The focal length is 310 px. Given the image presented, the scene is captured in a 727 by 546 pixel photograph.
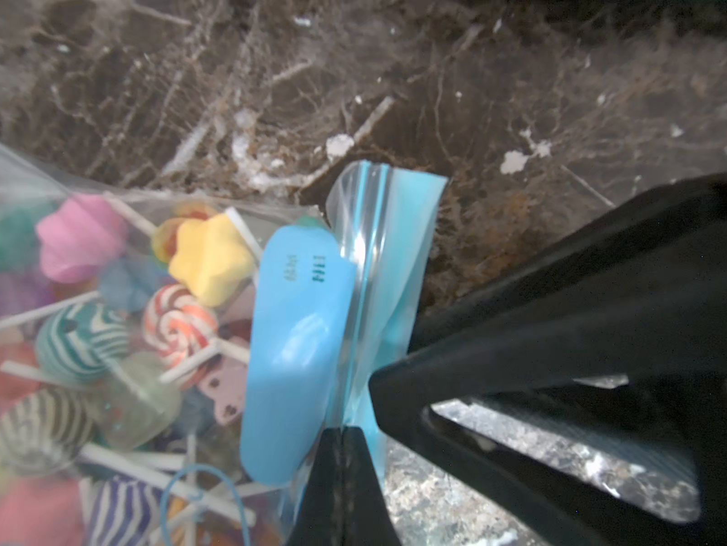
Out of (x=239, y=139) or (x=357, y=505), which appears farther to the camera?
(x=239, y=139)

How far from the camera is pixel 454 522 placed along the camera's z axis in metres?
0.120

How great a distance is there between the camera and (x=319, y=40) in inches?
3.91

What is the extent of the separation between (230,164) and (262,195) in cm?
1.4

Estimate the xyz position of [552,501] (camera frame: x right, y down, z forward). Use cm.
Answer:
(3.7, 4.2, 6.3)

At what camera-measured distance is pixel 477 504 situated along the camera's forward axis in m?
0.121

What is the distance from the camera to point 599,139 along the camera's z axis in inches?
4.74

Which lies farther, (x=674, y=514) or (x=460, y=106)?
(x=674, y=514)

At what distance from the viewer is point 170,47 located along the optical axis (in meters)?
0.091

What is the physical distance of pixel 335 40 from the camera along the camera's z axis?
0.329ft

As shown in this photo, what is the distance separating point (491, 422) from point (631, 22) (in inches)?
5.78

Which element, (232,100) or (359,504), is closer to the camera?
(359,504)

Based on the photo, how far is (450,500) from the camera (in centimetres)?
11.9

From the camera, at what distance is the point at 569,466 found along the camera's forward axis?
128 mm

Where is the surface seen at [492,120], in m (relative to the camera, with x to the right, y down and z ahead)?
(0.045, -0.050, 0.112)

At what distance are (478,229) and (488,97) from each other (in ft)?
0.142

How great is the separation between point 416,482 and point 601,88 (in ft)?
0.499
